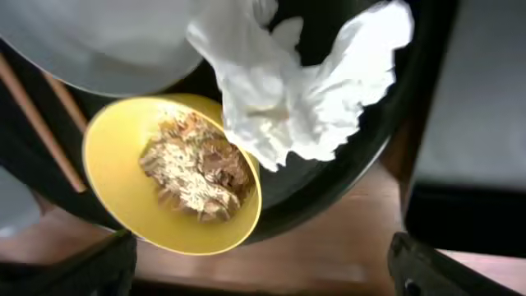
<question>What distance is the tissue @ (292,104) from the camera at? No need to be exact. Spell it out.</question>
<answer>Five inches.</answer>
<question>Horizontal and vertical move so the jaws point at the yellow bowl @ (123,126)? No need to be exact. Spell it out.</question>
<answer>Four inches to the left / zero inches up.</answer>
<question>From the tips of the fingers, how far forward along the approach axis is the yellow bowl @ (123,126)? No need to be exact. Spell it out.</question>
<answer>Four inches.</answer>
